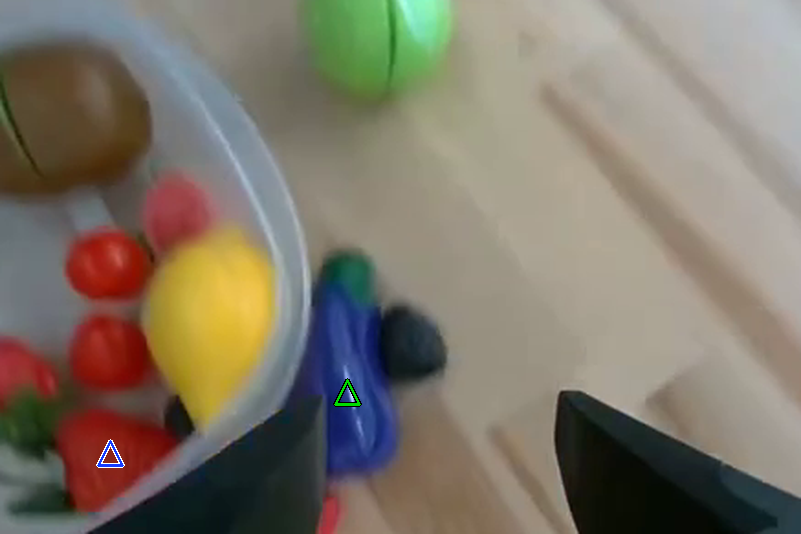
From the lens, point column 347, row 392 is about 18 centimetres away.
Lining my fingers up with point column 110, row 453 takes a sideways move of 9 centimetres to the left.
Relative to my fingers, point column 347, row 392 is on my left.
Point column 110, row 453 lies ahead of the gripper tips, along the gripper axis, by 5 centimetres.
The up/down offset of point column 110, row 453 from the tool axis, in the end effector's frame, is 4 centimetres down.
